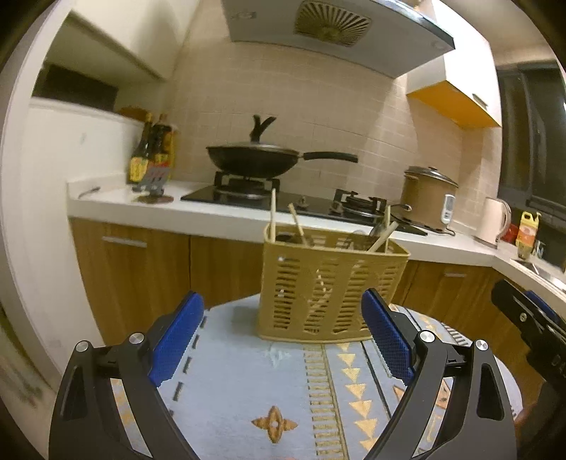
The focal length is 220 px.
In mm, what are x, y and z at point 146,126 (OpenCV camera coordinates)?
(-495, -392, 608)

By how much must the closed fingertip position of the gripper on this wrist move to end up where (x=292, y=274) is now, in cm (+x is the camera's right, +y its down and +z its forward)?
(1.1, 0.9, 10.8)

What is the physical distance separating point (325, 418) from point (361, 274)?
169mm

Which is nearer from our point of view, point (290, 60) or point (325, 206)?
point (325, 206)

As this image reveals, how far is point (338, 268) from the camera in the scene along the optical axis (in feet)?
0.77

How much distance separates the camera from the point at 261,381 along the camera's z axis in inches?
8.02

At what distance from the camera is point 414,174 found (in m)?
0.77

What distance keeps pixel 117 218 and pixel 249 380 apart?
44.0 centimetres

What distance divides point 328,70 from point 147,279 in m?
1.14

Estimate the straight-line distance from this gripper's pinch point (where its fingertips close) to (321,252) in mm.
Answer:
106

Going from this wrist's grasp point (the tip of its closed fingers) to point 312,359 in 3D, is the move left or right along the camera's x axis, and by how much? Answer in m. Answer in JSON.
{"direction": "right", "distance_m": 0.039}

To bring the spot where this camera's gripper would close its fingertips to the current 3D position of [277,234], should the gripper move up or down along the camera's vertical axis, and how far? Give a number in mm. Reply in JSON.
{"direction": "up", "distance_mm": 35}

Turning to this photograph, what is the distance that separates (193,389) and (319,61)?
1.24 metres

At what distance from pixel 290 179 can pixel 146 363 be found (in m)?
0.98

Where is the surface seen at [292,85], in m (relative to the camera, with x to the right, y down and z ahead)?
(0.046, -0.699, 0.849)

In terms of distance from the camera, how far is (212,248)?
1.470 ft

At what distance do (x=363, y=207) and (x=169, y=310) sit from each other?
2.256 feet

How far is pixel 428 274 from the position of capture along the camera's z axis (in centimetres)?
53.2

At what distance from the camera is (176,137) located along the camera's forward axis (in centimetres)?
87.0

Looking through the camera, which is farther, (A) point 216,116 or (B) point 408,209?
(A) point 216,116

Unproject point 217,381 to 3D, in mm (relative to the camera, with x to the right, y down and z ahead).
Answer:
(-72, 162, 192)

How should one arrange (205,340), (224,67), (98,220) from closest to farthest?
(205,340) < (98,220) < (224,67)

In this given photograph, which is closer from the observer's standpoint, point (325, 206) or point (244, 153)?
point (244, 153)

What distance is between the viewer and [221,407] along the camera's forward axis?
0.16 metres

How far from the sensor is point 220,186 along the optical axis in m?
0.71

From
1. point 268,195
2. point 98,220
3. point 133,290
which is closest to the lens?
point 98,220

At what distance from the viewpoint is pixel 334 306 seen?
0.26 metres
